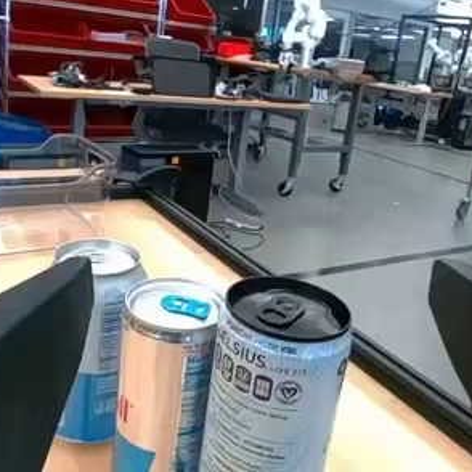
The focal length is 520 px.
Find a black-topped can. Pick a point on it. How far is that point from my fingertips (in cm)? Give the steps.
Where the fingertips would meet: pixel (259, 275), depth ≈ 10.9 cm
Black-topped can: pixel (283, 344), depth ≈ 20.3 cm
Ahead = object depth − fingertip depth = 20.3 − 10.9 = 9.4 cm
Right of the fingertips ≈ 1.9 cm
Down from the fingertips ≈ 4.3 cm
Distance = √(ahead² + right² + down²) = √(9.4² + 1.9² + 4.3²) = 10.5 cm
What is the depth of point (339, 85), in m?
4.074
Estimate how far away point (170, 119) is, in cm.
339.3
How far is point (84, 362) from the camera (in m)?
0.318
